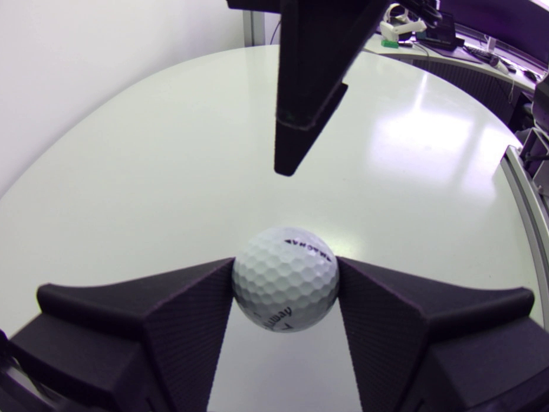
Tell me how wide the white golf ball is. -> Approximately 4.9 centimetres.
